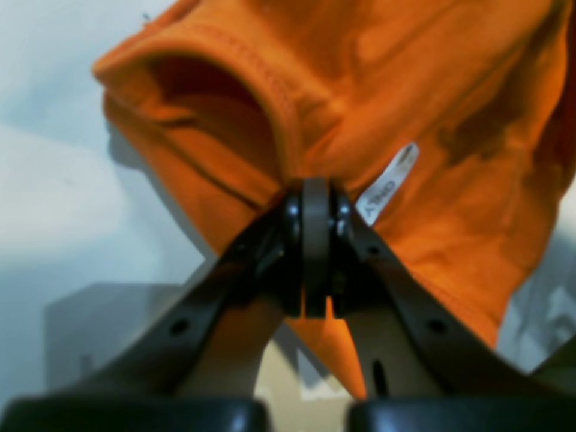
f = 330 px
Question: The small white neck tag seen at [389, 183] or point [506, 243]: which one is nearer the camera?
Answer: The small white neck tag seen at [389, 183].

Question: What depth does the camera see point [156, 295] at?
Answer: Around 4.9 inches.

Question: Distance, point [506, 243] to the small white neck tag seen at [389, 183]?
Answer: Around 3.2 inches.

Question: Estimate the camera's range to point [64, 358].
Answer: Around 4.7 inches.

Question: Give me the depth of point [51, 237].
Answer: Around 4.5 inches.

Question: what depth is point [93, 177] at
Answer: Around 4.5 inches.

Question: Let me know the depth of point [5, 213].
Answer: Around 4.3 inches.

